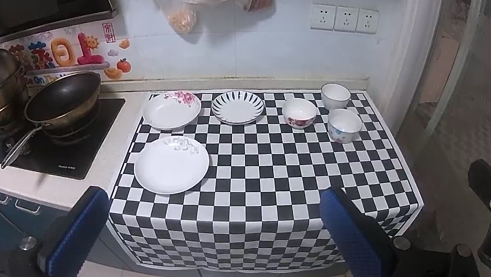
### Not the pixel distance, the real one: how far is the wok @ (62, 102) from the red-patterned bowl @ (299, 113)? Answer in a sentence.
My estimate is 84.7 centimetres.

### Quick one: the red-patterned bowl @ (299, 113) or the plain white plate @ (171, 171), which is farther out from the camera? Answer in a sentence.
The red-patterned bowl is the farther one.

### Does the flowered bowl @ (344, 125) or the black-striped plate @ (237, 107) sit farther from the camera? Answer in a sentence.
The black-striped plate is further away.

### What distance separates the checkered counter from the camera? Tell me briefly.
Roughly 66.7 centimetres.

